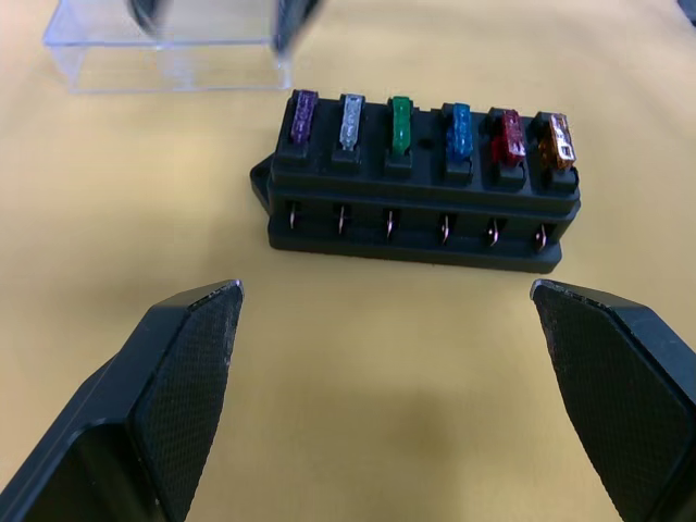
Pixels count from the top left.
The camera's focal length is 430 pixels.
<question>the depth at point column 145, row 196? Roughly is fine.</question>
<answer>About 15 cm</answer>
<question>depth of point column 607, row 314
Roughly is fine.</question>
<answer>About 7 cm</answer>
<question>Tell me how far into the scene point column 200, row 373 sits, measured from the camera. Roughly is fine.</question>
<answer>About 7 cm</answer>
